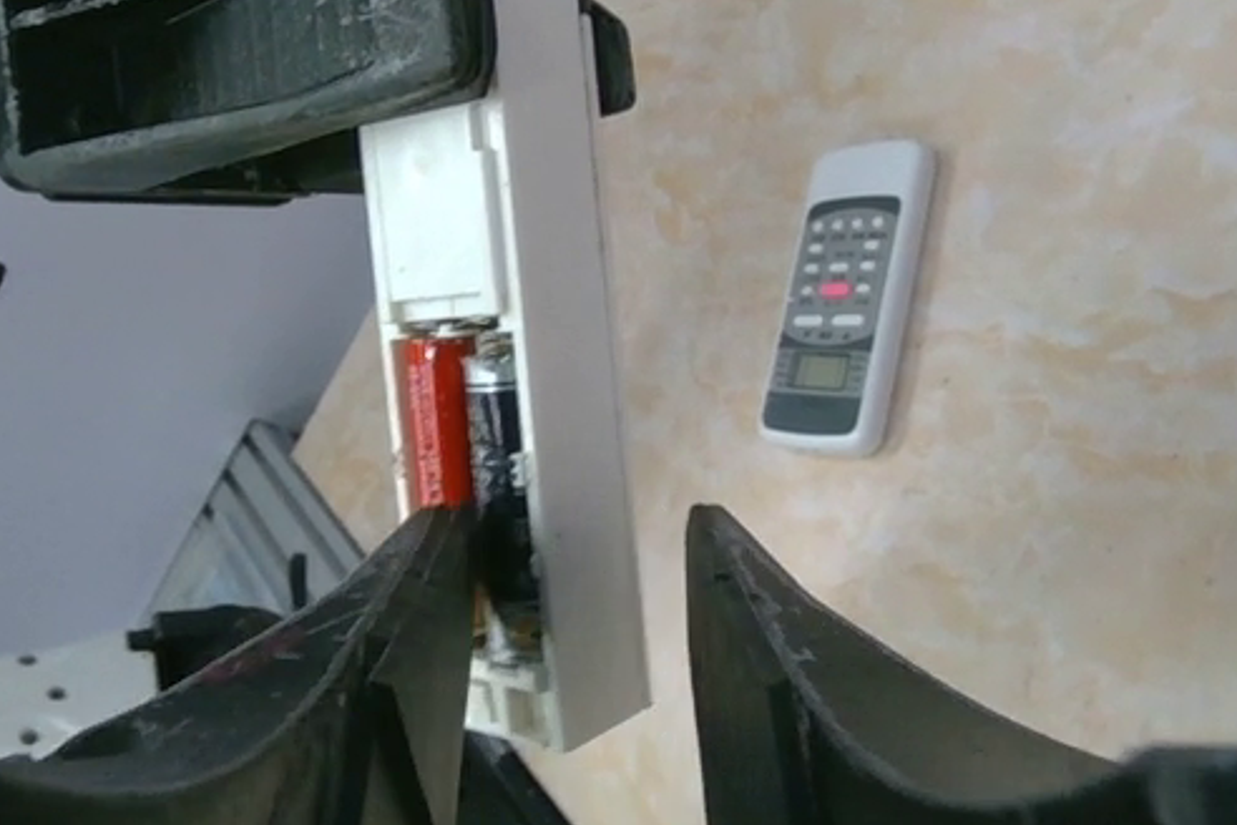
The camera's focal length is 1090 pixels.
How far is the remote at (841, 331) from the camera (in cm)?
46.1
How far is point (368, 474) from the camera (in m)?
0.660
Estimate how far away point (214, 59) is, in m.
0.154
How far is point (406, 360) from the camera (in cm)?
15.4
